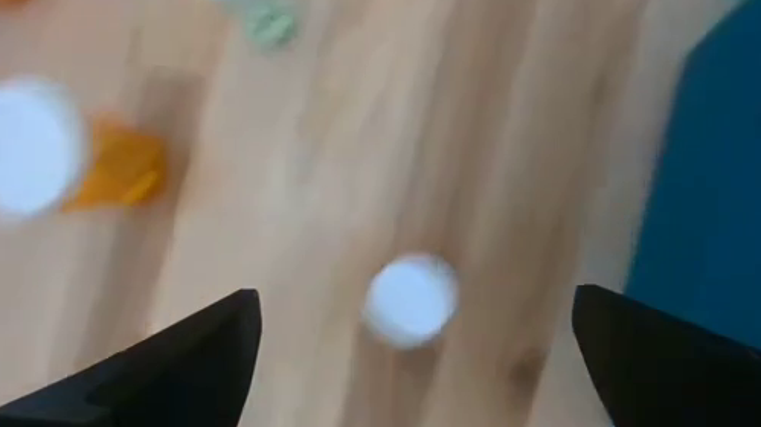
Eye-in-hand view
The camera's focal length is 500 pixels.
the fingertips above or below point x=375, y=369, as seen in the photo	above
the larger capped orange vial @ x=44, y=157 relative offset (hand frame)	left 11.2 centimeters, up 2.2 centimeters, forward 5.4 centimeters
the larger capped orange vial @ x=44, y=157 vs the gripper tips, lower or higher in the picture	higher
